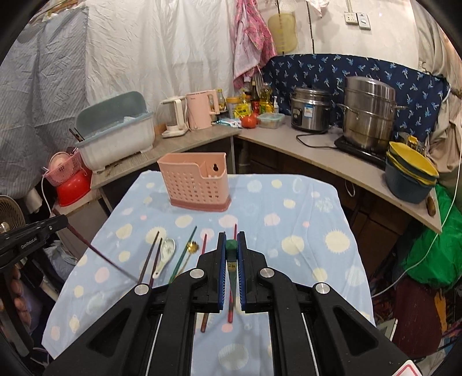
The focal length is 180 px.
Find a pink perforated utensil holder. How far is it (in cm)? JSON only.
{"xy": [195, 178], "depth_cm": 44.7}
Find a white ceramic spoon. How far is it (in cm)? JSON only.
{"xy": [167, 248], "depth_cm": 39.1}
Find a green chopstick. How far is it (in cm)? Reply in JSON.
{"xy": [185, 250], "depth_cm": 38.9}
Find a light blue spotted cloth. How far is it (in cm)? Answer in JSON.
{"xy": [291, 218], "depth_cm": 43.6}
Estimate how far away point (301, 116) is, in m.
0.902
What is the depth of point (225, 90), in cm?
119.7
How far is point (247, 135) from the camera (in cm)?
94.7
